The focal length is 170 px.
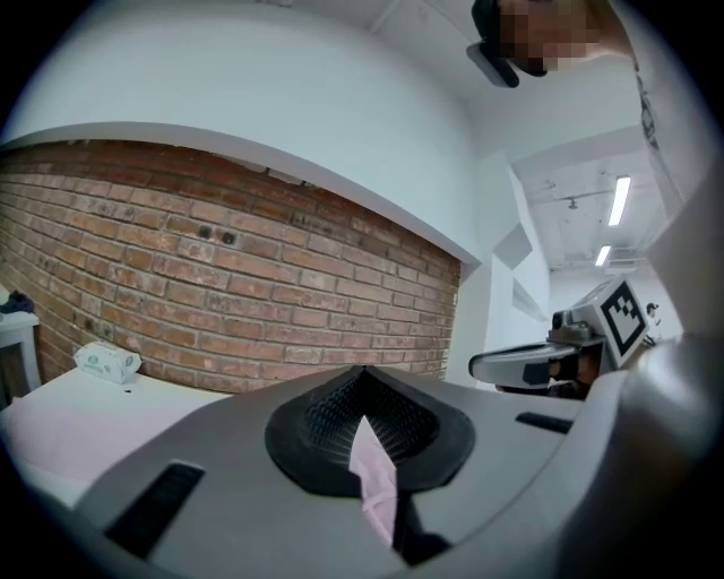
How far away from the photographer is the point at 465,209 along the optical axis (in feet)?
2.45

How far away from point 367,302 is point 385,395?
52.9 cm

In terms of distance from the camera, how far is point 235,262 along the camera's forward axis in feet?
1.33

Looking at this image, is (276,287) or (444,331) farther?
(444,331)

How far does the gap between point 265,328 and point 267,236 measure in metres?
0.26

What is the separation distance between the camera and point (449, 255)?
87.0cm

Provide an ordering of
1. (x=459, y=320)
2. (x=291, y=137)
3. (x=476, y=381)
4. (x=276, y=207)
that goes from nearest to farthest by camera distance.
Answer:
1. (x=291, y=137)
2. (x=276, y=207)
3. (x=476, y=381)
4. (x=459, y=320)

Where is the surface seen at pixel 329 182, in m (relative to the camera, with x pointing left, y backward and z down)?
(0.093, -0.451, -0.297)

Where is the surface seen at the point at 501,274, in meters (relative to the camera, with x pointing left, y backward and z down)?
(-0.814, -0.833, -0.059)

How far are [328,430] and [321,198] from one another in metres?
0.59

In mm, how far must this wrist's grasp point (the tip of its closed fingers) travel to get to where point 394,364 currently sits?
632

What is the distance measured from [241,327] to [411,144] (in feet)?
2.91

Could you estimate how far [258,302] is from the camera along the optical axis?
17.06 inches

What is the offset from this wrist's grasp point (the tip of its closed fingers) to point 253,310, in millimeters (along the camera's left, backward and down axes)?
(306, -316, 19)

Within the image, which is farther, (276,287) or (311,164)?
(276,287)

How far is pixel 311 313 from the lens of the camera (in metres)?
0.51

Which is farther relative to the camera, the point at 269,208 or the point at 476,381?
the point at 476,381

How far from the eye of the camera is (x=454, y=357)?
32.47 inches

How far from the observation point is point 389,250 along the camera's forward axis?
66.3cm

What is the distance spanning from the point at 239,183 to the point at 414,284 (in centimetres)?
74.0

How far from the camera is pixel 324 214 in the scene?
0.53 metres

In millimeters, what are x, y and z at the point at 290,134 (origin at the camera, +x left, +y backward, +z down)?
(187, -342, -395)

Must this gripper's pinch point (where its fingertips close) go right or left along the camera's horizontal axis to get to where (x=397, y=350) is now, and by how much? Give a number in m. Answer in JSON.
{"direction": "right", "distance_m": 0.140}

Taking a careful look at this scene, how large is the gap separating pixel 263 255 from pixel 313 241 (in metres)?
0.16

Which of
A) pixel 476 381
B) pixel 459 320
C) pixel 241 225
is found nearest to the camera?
pixel 241 225

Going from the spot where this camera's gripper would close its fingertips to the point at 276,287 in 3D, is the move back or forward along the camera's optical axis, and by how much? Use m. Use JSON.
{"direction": "forward", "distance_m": 0.349}

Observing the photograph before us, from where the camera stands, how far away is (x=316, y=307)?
515 mm
